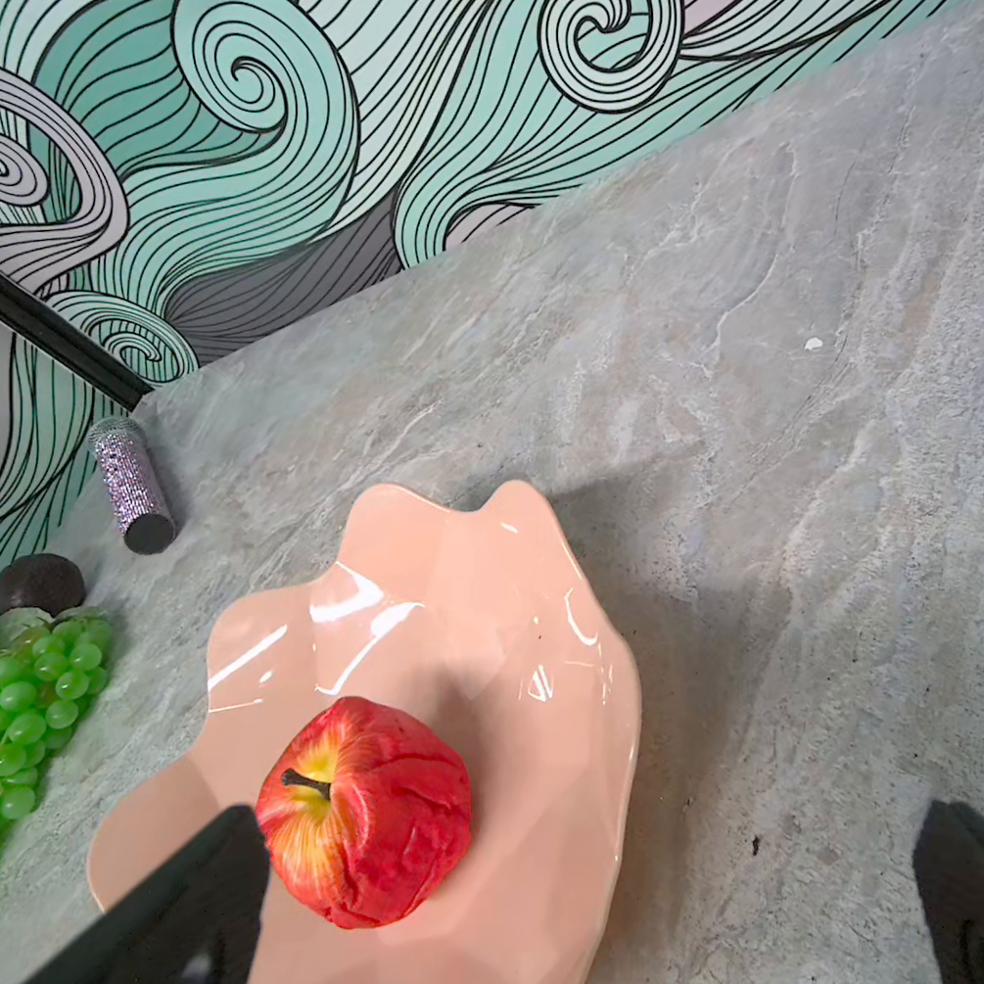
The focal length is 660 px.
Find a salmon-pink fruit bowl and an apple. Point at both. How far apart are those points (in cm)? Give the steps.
Salmon-pink fruit bowl: pixel (455, 625), depth ≈ 31.1 cm
Apple: pixel (363, 804), depth ≈ 22.1 cm
Offset in the image plane ≈ 3.8 cm
Depth offset = 31.1 − 22.1 = 9.0 cm
Total distance = √(offset in the image plane² + depth offset²) = √(3.8² + 9.0²) = 9.8 cm
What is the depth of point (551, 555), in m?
0.258
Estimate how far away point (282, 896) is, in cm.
27.8
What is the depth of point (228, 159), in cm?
60.8
